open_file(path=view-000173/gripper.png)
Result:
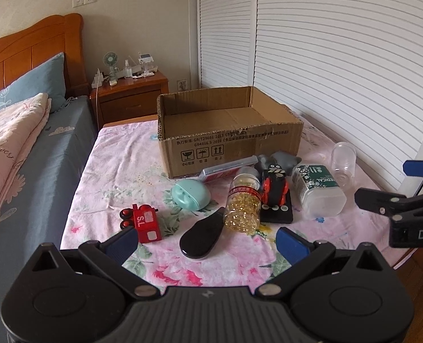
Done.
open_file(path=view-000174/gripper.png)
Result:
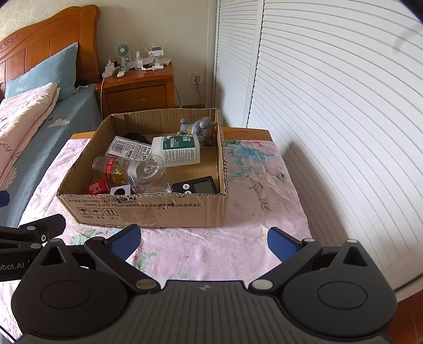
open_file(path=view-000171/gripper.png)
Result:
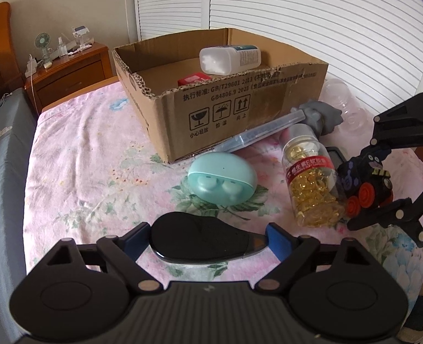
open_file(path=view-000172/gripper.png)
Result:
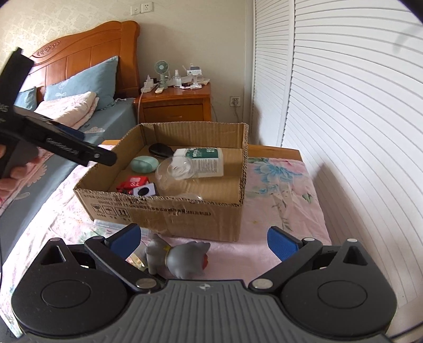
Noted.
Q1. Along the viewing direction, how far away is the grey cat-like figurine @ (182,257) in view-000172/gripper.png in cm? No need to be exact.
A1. 21 centimetres

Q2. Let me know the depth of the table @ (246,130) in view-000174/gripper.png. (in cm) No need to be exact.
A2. 48 centimetres

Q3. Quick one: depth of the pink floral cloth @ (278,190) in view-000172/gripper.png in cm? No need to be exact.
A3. 34 centimetres

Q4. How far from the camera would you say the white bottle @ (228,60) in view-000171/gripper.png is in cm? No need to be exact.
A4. 27 centimetres

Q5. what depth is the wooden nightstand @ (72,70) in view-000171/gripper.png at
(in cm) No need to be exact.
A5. 73 centimetres

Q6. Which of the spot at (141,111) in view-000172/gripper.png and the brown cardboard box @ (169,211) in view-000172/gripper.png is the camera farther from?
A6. the spot at (141,111) in view-000172/gripper.png

